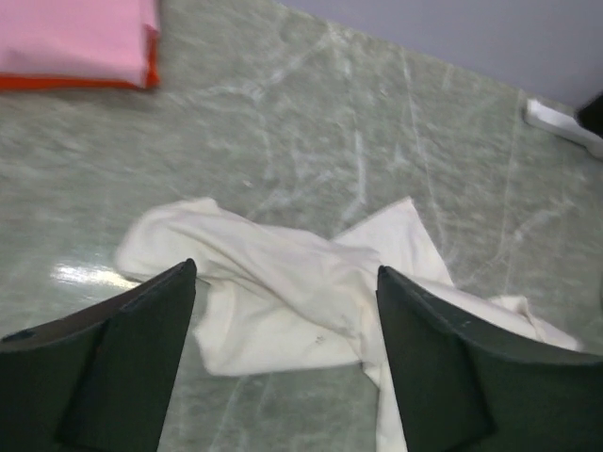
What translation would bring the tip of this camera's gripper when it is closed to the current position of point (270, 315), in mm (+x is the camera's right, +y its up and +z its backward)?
(-24, -71, -224)

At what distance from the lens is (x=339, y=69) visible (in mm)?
508

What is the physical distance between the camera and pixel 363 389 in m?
0.41

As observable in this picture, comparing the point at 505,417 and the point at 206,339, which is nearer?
the point at 505,417

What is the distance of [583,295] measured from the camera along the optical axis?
55.8 centimetres

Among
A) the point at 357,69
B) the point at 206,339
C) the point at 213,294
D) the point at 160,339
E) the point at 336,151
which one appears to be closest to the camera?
the point at 160,339

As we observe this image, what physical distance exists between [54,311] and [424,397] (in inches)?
13.84

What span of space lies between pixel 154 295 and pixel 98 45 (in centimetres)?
32.7

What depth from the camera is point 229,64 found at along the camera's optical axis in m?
0.45

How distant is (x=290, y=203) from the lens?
0.43 meters

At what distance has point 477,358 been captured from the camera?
64 millimetres

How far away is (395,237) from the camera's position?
46.6 cm

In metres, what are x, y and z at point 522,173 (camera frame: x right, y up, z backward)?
(0.352, 0.087, -0.579)

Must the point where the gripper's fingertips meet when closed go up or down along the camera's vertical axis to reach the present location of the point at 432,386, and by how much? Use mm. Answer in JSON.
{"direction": "down", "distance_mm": 19}

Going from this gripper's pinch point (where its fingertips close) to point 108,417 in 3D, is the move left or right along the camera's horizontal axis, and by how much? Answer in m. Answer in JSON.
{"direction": "left", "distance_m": 0.038}

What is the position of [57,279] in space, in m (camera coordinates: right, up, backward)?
(-0.225, -0.047, -0.338)

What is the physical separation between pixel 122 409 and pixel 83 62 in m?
0.35

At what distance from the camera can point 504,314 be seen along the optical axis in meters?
0.45

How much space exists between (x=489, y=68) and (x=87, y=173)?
0.60 m

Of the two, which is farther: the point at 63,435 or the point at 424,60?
the point at 424,60

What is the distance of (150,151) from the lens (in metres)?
0.40

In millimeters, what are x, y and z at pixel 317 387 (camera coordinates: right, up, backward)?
(19, -170, -392)

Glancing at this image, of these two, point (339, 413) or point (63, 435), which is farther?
point (339, 413)

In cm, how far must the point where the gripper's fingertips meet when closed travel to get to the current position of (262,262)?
21.2

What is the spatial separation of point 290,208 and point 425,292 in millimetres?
327

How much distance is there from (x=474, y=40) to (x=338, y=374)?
0.51 m

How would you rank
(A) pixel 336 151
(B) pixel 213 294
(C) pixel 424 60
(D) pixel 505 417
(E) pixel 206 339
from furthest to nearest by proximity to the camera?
(C) pixel 424 60
(A) pixel 336 151
(B) pixel 213 294
(E) pixel 206 339
(D) pixel 505 417
